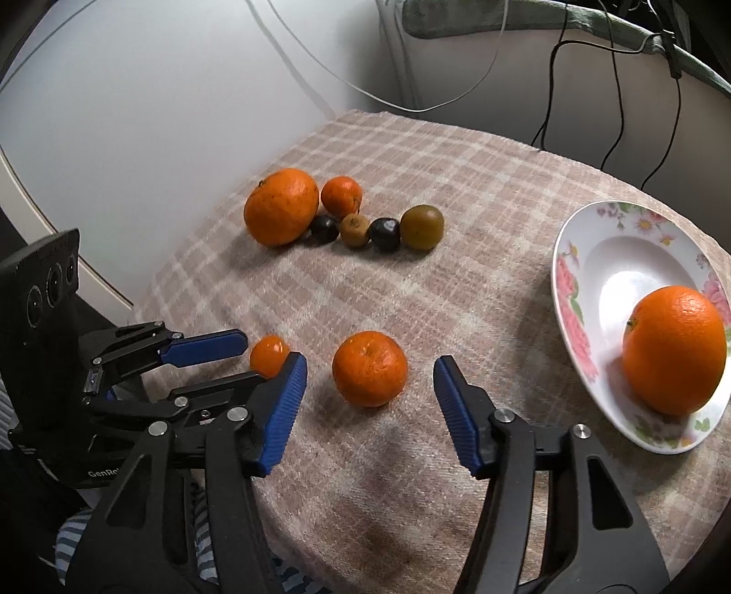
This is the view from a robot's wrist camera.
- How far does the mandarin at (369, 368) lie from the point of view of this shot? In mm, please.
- 129 millimetres.
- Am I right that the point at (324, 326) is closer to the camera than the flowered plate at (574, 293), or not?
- No.
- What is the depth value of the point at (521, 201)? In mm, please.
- 213 millimetres.
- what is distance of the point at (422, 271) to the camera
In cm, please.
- 19.6 centimetres.
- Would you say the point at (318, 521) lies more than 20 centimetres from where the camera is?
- No.
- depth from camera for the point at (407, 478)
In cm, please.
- 12.0 centimetres.
